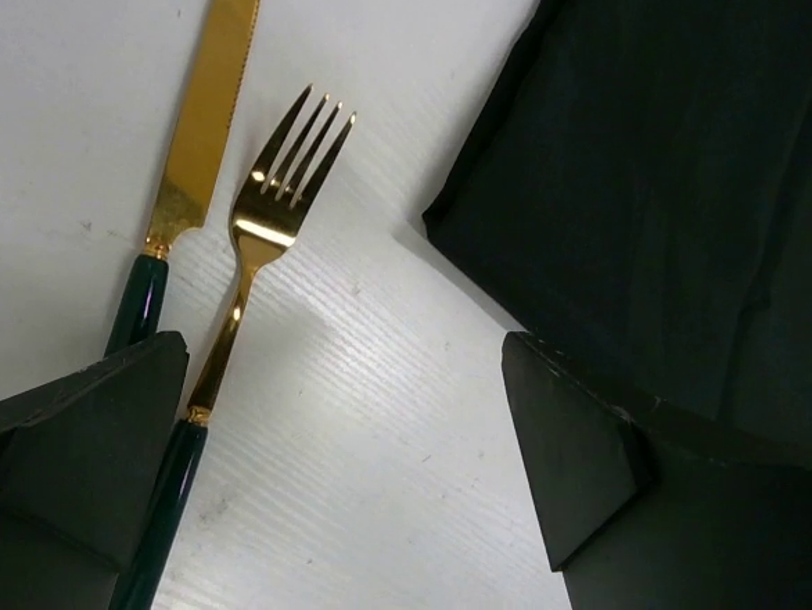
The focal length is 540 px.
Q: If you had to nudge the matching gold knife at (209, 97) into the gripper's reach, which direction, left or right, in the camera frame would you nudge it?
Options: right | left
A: right
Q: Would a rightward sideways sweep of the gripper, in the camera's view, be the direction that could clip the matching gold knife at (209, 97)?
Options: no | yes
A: no
